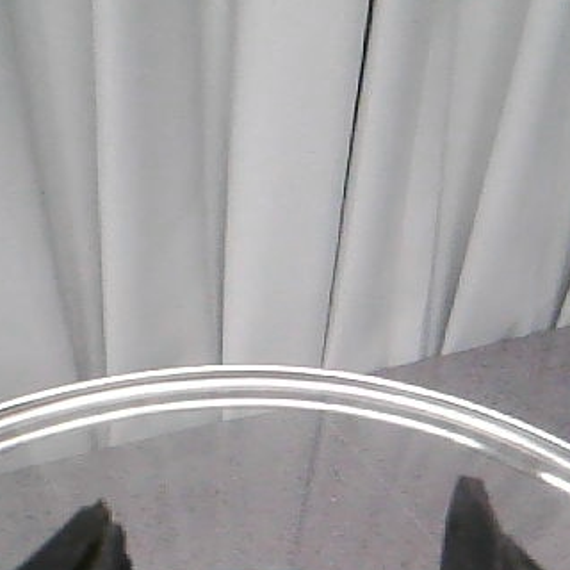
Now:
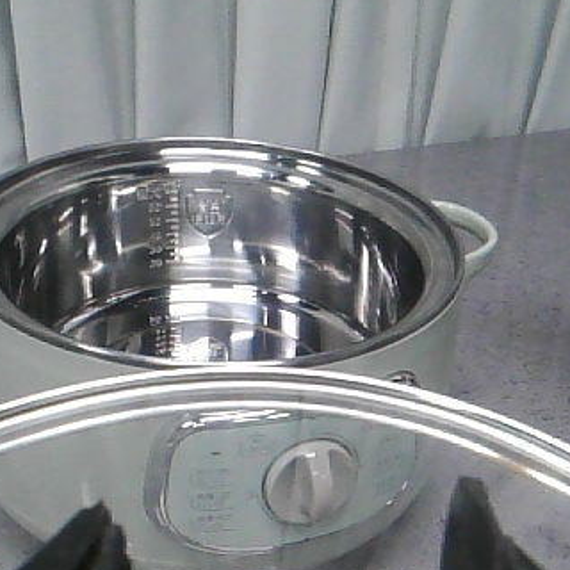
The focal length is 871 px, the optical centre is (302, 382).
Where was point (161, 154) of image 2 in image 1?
out of view
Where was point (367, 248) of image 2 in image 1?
out of view
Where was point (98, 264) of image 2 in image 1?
out of view
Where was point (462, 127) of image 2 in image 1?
[487, 328]
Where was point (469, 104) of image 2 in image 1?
[495, 304]
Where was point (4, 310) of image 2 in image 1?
out of view
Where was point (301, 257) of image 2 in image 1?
out of view
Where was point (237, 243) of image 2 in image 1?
out of view
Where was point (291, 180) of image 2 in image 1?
out of view
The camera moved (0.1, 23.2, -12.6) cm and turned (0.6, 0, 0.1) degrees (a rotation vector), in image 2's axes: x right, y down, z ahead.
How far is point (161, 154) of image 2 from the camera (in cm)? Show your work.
Match in image 1: out of view, so can't triangulate
Estimated depth ≈ 49.6 cm
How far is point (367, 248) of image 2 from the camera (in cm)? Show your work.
Match in image 1: out of view, so can't triangulate
Estimated depth ≈ 47.5 cm
